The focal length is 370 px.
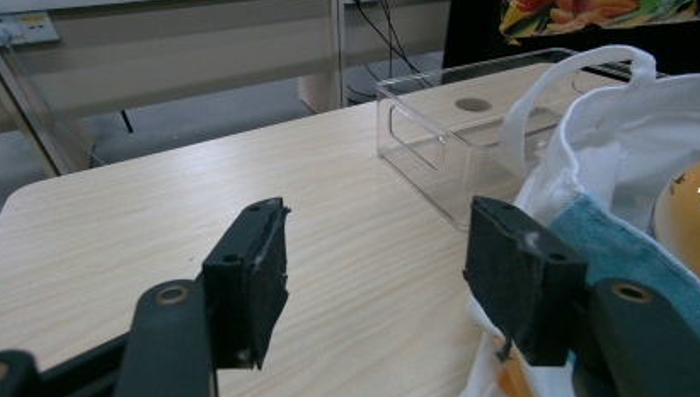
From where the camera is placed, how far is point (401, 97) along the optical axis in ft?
1.245

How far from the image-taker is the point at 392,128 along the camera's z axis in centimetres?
37.9

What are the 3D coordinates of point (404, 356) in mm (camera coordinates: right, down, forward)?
(32, 93, 218)

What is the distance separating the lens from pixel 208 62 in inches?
54.78

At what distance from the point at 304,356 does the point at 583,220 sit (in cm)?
17.0

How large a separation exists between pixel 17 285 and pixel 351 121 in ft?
1.183

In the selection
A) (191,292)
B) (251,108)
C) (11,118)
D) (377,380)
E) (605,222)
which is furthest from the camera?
(251,108)

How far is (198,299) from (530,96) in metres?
0.218

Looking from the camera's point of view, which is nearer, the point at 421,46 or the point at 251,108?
the point at 421,46

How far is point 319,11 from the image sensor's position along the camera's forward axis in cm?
147.6

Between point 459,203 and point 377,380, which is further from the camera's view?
point 459,203

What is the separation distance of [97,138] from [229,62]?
3.019 feet

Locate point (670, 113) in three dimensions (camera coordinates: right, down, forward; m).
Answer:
(0.187, -0.050, 0.215)

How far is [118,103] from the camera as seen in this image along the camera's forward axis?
1.328 metres

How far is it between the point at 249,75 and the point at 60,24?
60.9 centimetres

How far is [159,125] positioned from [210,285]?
2.160 meters

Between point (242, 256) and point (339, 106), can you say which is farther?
point (339, 106)

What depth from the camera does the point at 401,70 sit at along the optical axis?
5.766 feet

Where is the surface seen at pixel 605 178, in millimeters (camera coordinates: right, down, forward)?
(141, -11, 203)

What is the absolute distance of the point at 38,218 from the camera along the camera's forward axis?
1.087 ft

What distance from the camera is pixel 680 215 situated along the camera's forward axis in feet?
0.439

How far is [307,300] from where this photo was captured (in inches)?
9.90

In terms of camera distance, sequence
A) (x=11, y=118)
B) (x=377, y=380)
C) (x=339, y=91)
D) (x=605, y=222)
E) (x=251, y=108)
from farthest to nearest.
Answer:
(x=251, y=108) → (x=339, y=91) → (x=11, y=118) → (x=377, y=380) → (x=605, y=222)
